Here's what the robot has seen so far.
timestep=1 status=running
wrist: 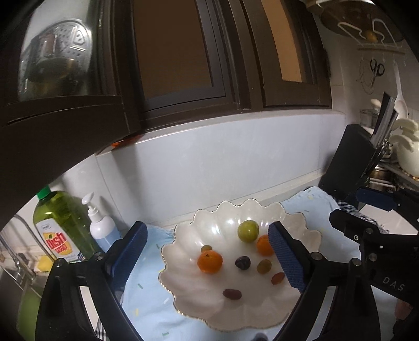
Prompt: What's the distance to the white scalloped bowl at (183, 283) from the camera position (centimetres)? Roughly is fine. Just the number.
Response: 24

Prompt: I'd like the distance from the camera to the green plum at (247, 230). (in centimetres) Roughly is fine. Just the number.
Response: 31

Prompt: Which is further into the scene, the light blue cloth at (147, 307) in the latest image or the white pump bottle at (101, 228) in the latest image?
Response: white pump bottle

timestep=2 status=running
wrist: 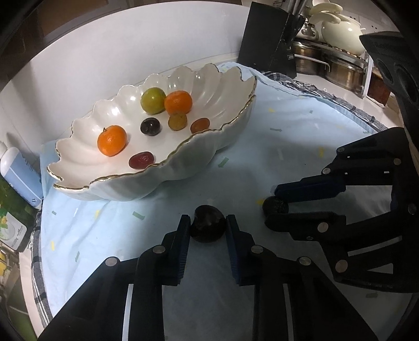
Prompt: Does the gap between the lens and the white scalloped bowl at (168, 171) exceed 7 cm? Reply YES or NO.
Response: YES.

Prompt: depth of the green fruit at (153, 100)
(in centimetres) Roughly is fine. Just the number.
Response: 24

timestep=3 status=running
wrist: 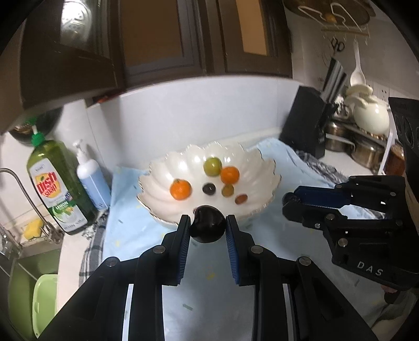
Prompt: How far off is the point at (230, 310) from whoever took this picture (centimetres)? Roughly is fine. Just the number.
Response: 16

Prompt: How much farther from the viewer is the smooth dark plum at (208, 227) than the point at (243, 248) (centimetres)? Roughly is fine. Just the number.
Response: 3

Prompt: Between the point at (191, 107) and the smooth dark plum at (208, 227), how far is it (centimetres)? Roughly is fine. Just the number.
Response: 36

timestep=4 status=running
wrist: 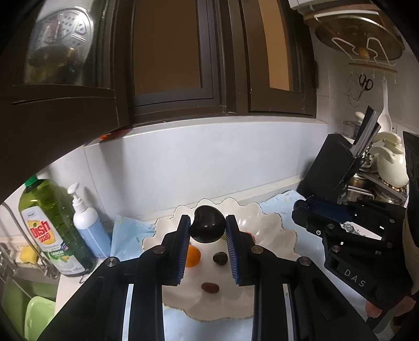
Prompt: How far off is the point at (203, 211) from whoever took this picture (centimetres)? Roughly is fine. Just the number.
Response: 12

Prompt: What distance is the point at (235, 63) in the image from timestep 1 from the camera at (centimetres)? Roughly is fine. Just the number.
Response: 37

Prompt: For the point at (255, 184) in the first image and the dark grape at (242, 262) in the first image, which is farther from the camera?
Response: point at (255, 184) in the first image

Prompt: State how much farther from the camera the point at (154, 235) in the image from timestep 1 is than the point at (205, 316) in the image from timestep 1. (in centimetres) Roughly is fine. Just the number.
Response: 18

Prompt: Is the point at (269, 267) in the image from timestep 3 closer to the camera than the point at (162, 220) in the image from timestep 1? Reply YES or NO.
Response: YES.

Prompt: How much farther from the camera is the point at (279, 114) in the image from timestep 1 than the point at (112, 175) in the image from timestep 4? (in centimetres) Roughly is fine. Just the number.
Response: 6

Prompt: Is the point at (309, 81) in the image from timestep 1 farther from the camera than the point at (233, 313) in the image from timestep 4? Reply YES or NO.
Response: YES.

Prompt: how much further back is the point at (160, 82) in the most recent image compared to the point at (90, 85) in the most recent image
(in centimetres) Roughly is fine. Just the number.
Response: 20

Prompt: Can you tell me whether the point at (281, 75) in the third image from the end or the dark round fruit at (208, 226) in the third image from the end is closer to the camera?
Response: dark round fruit at (208, 226) in the third image from the end

